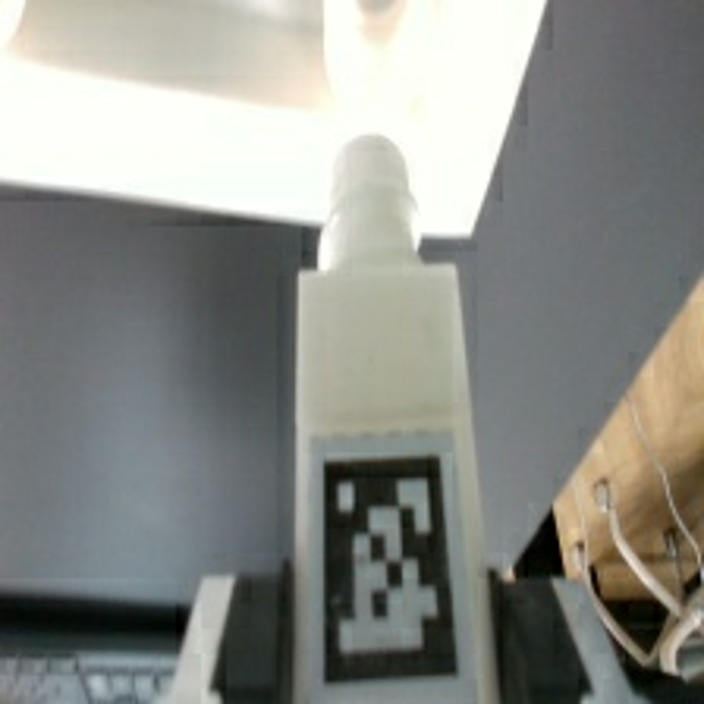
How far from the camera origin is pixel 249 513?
13.81 inches

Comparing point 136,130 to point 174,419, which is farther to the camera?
point 174,419

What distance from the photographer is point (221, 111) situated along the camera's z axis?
15.3cm

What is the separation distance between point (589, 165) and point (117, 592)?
1.233 feet

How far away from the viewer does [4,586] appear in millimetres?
375

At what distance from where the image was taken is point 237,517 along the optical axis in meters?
0.351

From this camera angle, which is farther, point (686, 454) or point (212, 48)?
point (686, 454)

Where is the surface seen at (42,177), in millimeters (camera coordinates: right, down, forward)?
(-102, -31, 161)

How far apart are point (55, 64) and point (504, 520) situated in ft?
1.106

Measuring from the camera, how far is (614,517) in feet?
6.737

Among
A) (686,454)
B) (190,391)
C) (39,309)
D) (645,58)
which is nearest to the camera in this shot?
(645,58)

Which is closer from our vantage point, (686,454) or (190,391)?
(190,391)

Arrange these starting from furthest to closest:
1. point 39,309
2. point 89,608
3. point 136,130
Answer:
point 89,608 → point 39,309 → point 136,130

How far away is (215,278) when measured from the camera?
23.4 centimetres

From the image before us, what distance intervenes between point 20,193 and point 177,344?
77mm

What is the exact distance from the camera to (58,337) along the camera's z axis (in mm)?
246

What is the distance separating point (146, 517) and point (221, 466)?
0.067 m

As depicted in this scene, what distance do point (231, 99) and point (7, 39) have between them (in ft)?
0.215

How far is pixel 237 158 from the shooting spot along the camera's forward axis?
162 millimetres

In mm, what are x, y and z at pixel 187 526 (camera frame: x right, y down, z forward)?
(-120, 72, 352)

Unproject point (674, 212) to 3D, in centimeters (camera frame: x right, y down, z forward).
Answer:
(15.0, -3.6, 23.5)

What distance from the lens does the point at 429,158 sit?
0.169m

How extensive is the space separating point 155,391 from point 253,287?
0.247 feet
